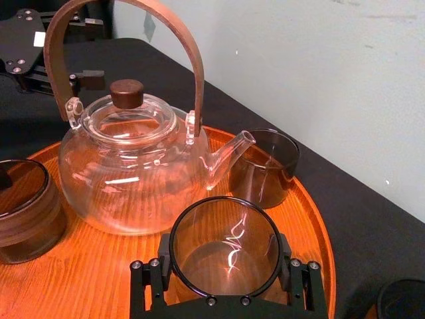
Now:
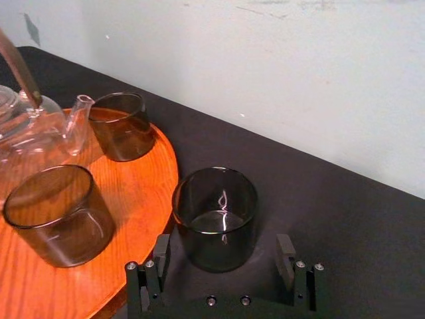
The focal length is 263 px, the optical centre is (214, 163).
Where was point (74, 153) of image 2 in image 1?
[209, 188]
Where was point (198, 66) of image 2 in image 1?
[350, 115]
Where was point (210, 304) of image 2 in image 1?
on the gripper
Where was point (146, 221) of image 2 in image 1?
hidden
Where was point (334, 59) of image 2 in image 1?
out of view
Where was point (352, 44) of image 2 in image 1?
out of view
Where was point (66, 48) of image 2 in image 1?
[180, 50]
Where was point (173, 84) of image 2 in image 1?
[304, 122]
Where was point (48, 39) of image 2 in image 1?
[164, 38]
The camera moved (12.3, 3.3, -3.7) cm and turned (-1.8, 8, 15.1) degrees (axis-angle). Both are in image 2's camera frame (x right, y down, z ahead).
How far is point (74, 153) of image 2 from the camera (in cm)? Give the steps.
Same point in image 1: (209, 188)
Lens distortion: small
With the camera's turn undone = (209, 188) rotated by (1.8, -8, -15.1) degrees = (178, 185)
Parallax in x = 178 - 74 = 104 px
Pixels from centre = 178 - 214 = -36 px
Depth = (focal length * move right - pixels from centre * move ahead) / parallax = (263 * 12.3 - (-36) * (-3.7)) / 104 = (3234.9 - 133.2) / 104 = 3101.7 / 104 = 29.8 cm
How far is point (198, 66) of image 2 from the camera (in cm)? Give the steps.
Same point in image 1: (350, 115)
Lens distortion: small
With the camera's turn undone = (350, 115) rotated by (1.8, -8, -15.1) degrees = (291, 82)
Parallax in x = 291 - 198 = 93 px
Pixels from centre = 291 - 214 = 77 px
Depth = (focal length * move right - pixels from centre * move ahead) / parallax = (263 * 12.3 - 77 * (-3.7)) / 93 = (3234.9 - (-284.9)) / 93 = 3519.8 / 93 = 37.8 cm
